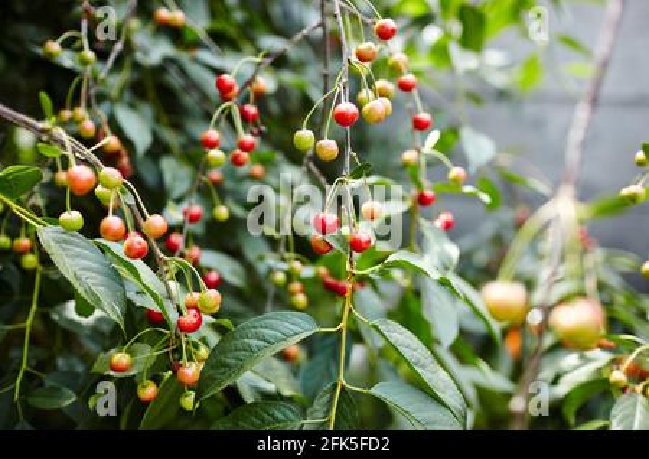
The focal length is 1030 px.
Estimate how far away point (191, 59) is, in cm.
33.8
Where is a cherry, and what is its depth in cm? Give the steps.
Position in the image: (579, 322)
Endpoints: (550, 316), (605, 326)
Apparent size = sqrt((605 - 550)^2 + (326 - 316)^2) = 56 px
Physical size ≈ 1.5 cm
Depth = focal length * physical size / apparent size = 1030 * 1.5 / 56 = 27.6 cm
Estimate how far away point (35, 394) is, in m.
0.257
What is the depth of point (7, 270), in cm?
27.8
